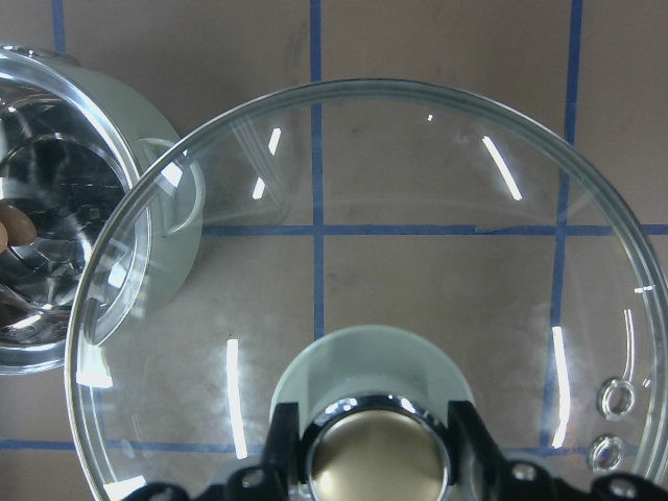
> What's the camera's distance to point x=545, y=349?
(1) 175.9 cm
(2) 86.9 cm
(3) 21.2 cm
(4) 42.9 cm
4
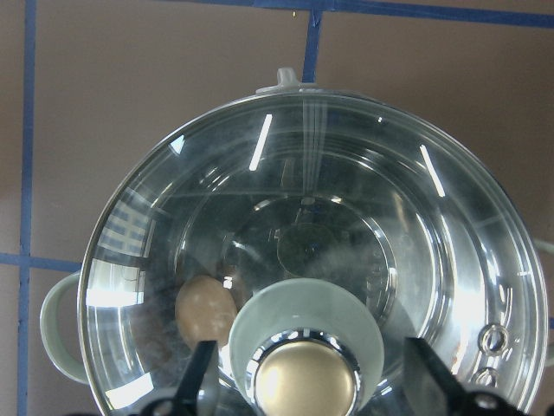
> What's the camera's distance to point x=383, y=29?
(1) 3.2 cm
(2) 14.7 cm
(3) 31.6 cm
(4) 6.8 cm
3
